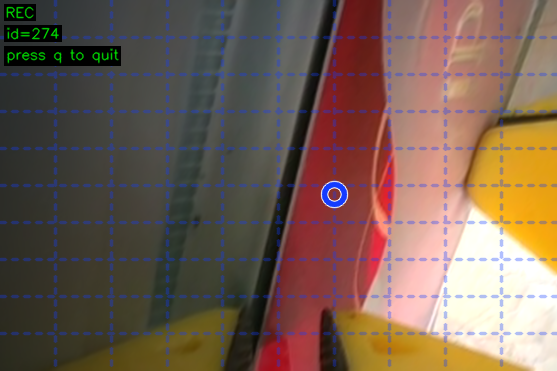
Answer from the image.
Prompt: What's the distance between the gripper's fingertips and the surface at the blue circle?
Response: 2.2 centimeters

